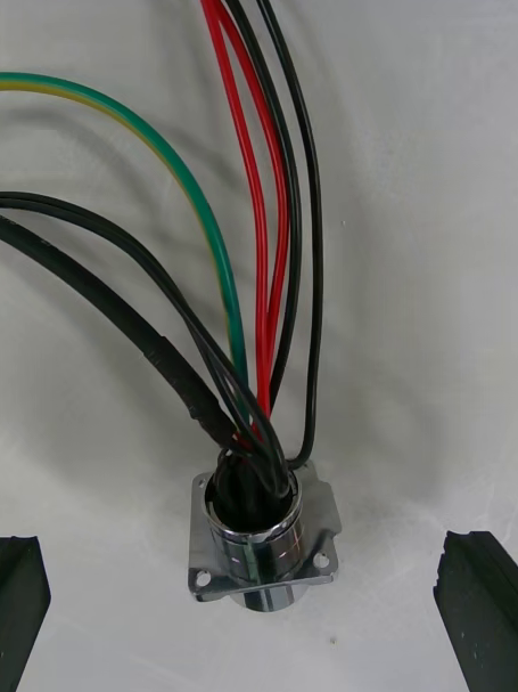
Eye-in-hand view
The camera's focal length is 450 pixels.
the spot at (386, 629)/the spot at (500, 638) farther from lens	The spot at (386, 629)
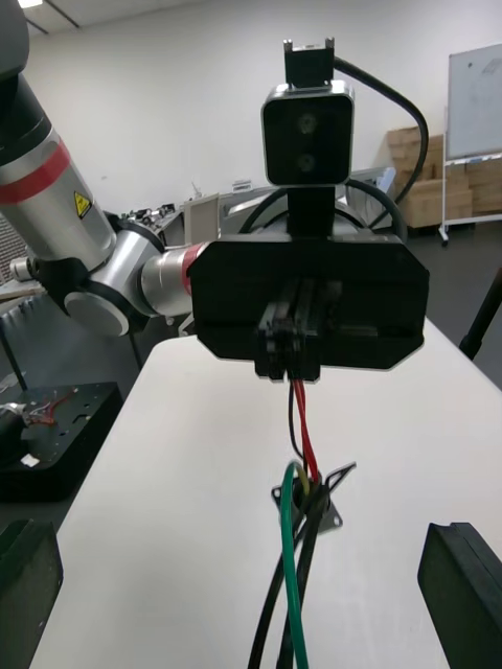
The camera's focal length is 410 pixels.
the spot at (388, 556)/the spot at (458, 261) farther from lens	The spot at (458, 261)
